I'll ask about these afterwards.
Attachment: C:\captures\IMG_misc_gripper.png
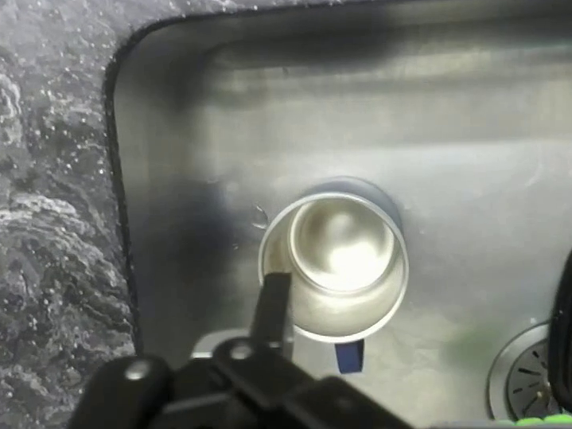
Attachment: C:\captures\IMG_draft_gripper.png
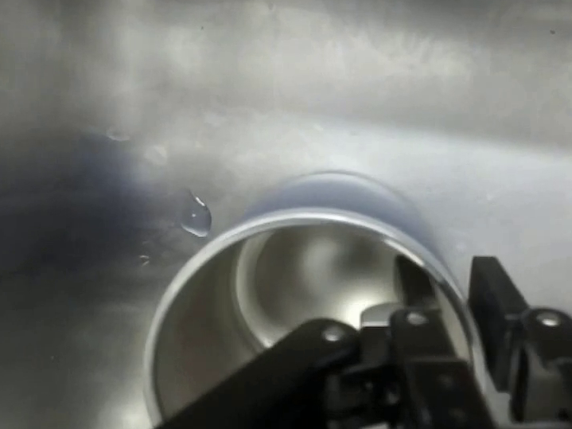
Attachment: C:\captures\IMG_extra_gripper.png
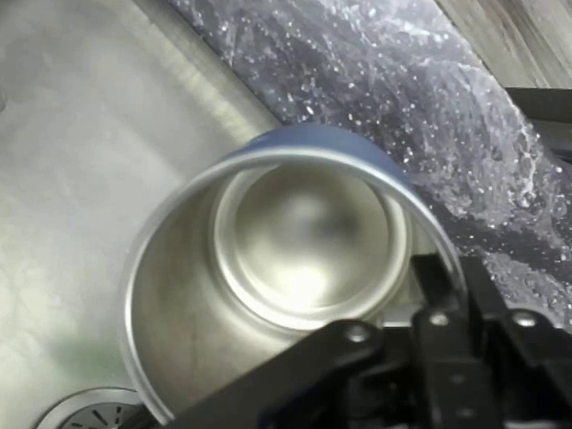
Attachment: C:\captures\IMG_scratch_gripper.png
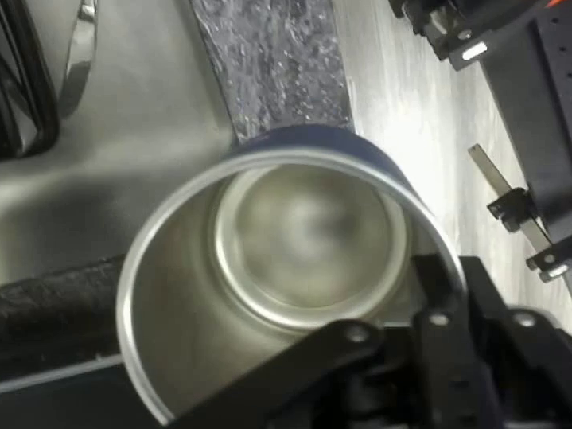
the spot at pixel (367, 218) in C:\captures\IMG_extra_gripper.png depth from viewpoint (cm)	24
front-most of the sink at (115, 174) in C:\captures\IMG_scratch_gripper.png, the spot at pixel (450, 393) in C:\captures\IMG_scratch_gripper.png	spot at pixel (450, 393) in C:\captures\IMG_scratch_gripper.png
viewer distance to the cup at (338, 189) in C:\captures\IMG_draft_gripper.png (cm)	22
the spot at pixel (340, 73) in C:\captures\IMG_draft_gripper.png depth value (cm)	23
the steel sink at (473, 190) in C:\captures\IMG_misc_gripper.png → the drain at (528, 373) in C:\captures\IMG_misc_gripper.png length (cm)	15
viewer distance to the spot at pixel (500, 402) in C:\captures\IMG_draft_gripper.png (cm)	24
